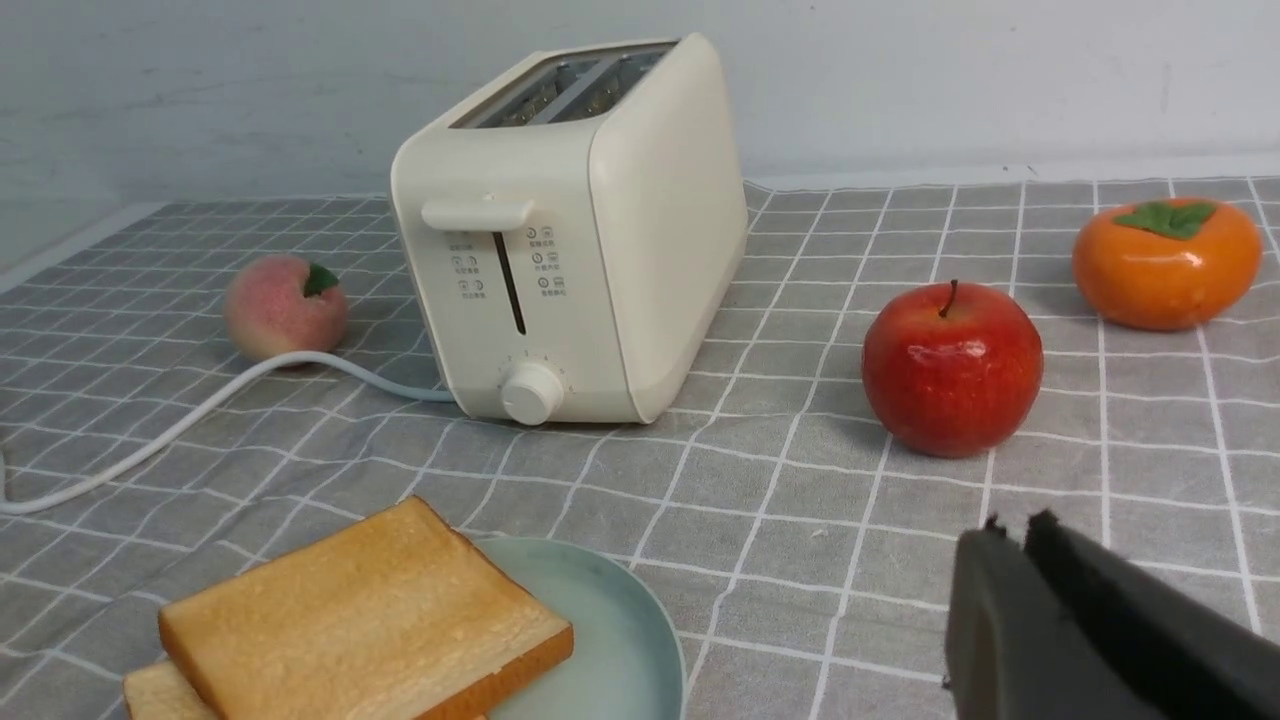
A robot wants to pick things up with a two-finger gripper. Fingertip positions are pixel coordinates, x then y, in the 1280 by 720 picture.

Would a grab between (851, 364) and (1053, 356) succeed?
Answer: Yes

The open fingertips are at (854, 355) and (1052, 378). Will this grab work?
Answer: Yes

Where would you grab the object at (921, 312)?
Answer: [[851, 365], [1054, 363]]

